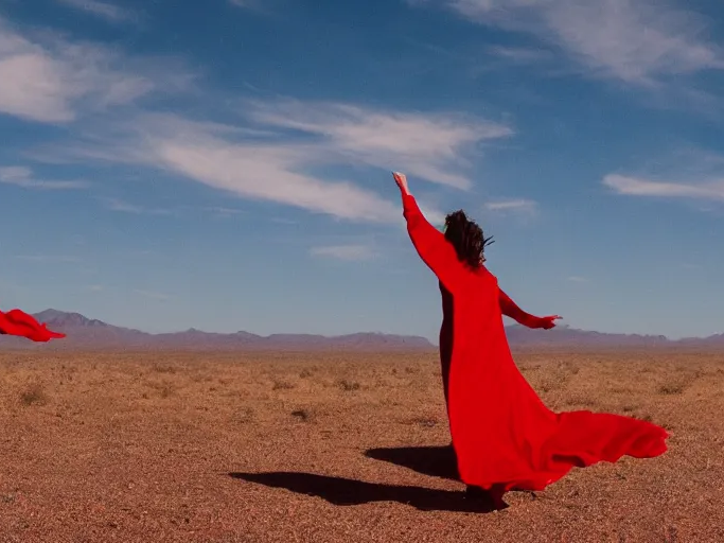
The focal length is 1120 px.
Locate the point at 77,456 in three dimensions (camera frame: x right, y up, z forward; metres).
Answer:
(-3.21, -2.09, 12.88)

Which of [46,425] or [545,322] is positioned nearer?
[545,322]

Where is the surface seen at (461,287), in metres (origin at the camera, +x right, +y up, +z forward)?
(0.80, -0.13, 8.92)

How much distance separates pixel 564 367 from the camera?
135 feet

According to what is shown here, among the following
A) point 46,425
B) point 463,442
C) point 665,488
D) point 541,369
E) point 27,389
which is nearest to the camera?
point 463,442

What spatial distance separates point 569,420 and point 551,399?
13.7m

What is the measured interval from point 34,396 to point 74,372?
1545 cm

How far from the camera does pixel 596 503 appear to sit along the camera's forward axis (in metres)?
9.81

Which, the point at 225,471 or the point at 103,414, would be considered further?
the point at 103,414

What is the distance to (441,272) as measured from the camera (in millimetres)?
8901

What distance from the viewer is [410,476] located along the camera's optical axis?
1158cm

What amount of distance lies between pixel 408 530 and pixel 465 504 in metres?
1.08

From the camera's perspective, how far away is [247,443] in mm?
14240

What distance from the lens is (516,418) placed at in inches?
347

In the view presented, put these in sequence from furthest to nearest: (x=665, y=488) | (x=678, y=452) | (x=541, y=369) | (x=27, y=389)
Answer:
(x=541, y=369)
(x=27, y=389)
(x=678, y=452)
(x=665, y=488)

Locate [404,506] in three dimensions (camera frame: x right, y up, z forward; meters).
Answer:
(0.37, -2.02, 9.63)

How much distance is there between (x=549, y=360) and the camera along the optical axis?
6047 cm

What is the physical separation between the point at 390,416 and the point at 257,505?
780cm

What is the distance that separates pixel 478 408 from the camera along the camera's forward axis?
28.8ft

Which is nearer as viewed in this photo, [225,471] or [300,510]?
[300,510]

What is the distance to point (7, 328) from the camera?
11.3m

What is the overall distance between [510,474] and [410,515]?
1.02m

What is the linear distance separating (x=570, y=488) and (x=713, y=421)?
6.72 metres
